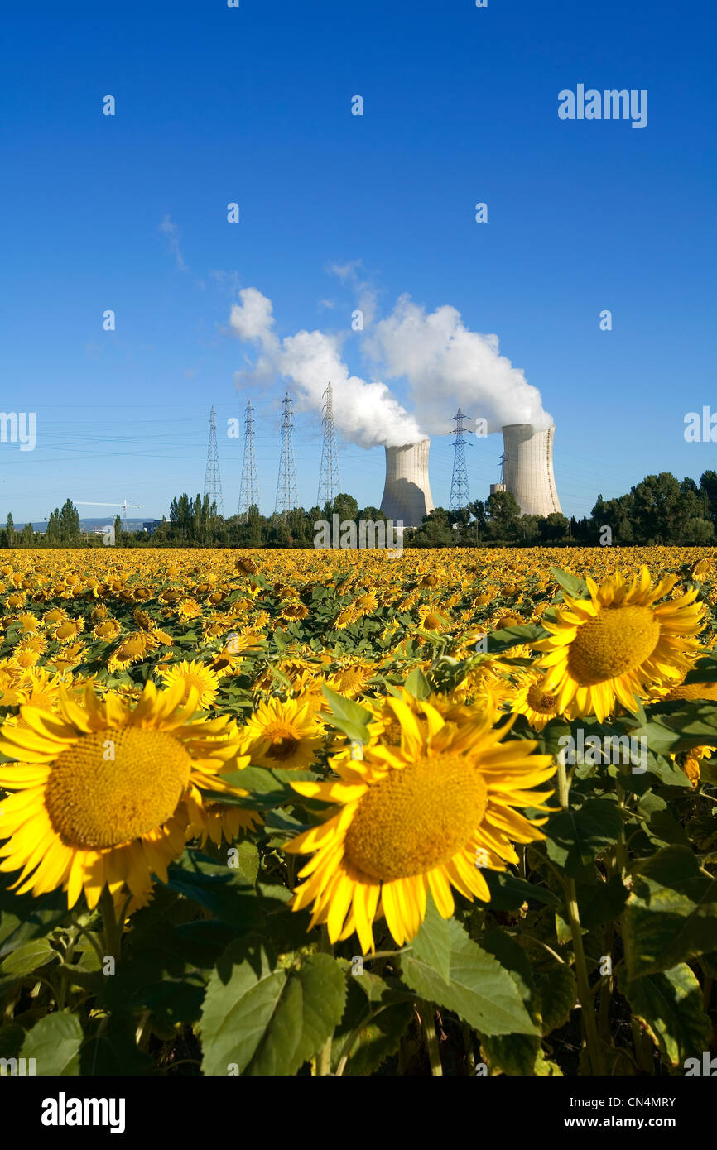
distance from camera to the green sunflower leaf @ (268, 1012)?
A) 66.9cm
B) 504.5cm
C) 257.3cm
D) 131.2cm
A
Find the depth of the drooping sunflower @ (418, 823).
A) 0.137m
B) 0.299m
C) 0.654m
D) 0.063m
C
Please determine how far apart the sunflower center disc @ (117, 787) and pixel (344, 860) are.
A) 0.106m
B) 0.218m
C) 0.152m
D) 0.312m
B
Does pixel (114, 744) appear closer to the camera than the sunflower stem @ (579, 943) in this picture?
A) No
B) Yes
B
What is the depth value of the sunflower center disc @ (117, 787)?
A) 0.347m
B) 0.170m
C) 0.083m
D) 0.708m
D
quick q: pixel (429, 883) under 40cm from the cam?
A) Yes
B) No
B
